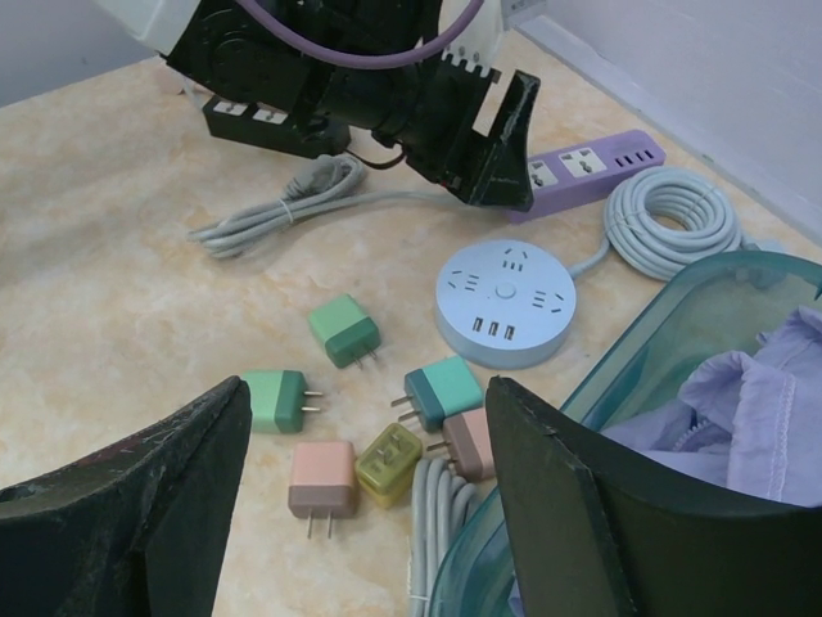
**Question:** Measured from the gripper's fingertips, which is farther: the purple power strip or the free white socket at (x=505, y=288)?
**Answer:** the purple power strip

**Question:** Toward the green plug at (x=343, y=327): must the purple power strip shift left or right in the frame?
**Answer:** left

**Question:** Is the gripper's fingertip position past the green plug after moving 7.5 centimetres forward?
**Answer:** no

